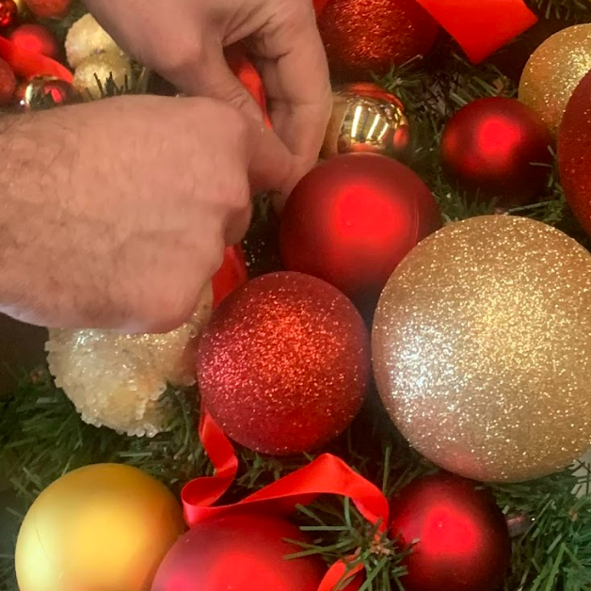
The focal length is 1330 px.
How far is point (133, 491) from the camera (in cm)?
66.5
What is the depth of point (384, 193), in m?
0.68
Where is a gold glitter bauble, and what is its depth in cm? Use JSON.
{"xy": [501, 347], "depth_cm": 59.8}
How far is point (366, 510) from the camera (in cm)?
62.2
